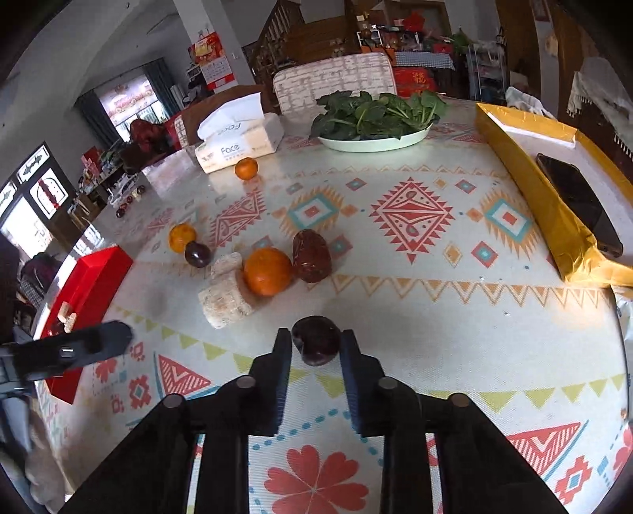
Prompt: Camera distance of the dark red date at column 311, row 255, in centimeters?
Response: 15.7

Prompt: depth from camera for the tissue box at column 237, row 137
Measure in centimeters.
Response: 32.6

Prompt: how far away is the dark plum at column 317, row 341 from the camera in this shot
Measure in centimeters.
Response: 12.0

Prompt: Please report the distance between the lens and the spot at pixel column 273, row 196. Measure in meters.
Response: 0.264

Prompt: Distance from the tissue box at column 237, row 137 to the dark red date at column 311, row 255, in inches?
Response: 11.3

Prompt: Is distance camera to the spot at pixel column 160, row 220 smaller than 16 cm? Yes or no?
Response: no

